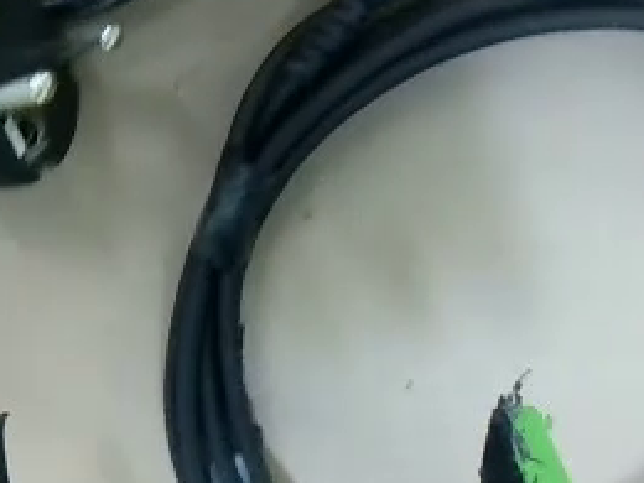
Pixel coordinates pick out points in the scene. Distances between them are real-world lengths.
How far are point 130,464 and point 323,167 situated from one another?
8.1 cm

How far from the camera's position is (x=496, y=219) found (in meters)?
0.190

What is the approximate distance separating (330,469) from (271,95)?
8.9cm

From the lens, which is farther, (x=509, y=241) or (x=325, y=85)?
(x=509, y=241)

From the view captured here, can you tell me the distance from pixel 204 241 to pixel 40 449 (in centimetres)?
6.6

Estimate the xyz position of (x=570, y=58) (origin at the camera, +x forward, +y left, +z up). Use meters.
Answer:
(0.181, -0.053, 0.038)

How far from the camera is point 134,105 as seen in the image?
17.3cm

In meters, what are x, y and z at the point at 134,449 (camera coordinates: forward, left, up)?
(0.197, 0.042, -0.047)

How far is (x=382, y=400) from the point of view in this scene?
200 mm

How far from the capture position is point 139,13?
168 millimetres

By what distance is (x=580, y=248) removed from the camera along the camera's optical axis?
0.195m

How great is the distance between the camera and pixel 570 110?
18.5cm

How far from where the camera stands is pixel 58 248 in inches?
7.09

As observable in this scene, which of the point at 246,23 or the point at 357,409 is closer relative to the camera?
the point at 246,23

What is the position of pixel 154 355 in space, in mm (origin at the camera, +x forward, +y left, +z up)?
(190, 36, -25)

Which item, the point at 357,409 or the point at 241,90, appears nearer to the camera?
the point at 241,90

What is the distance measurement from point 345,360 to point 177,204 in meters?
0.051

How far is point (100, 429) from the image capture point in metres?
0.194

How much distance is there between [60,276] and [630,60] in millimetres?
129

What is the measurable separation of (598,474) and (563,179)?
7.8 cm

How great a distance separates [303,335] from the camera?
193mm
